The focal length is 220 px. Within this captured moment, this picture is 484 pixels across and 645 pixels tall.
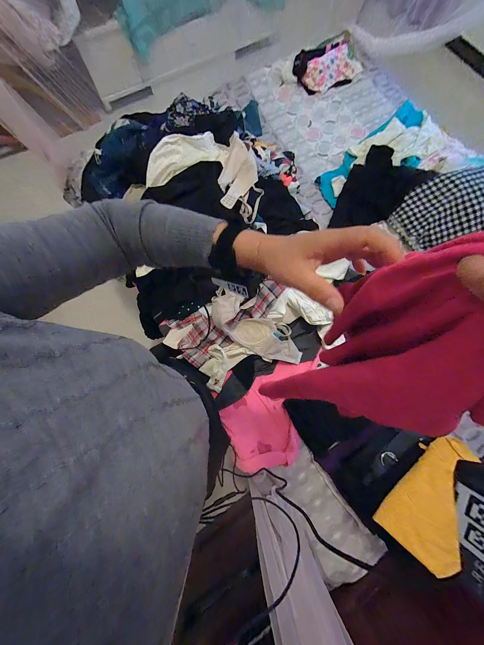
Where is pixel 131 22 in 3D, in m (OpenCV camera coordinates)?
(-0.701, -1.913, 1.406)

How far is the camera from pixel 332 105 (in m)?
1.197

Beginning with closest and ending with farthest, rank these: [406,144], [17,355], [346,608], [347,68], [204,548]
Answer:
[17,355] → [346,608] → [204,548] → [406,144] → [347,68]

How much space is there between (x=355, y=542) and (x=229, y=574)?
46.0cm

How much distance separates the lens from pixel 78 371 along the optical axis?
18.8 cm

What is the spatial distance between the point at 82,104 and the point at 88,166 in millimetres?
1146

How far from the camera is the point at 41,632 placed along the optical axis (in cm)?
11.2

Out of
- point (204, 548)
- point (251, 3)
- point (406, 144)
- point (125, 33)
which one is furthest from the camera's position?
point (251, 3)

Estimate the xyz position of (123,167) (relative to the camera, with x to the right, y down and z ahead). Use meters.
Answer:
(-0.562, -0.733, 1.048)

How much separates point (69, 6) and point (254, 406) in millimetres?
2385

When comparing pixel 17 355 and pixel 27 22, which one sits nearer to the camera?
pixel 17 355

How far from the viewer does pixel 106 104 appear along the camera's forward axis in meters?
1.700

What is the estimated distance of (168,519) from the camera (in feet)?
0.559

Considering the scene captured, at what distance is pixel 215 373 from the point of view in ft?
2.775

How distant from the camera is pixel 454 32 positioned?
102.6 cm

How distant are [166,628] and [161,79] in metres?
2.866

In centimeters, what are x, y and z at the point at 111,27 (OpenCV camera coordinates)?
(-82.9, -187.7, 140.5)

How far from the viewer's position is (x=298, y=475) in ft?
2.625

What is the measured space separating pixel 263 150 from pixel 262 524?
149.1 centimetres

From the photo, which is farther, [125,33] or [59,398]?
[125,33]

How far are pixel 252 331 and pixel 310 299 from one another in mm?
253

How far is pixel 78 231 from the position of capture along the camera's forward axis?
0.254m

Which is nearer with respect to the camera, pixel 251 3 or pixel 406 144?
pixel 406 144
